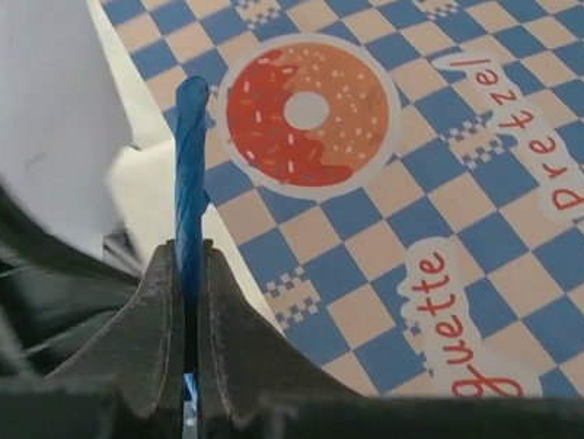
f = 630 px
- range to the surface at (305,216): 17.5cm
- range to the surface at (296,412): 3.4cm
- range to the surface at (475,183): 18.8cm
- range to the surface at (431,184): 18.6cm
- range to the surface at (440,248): 17.7cm
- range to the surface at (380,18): 21.4cm
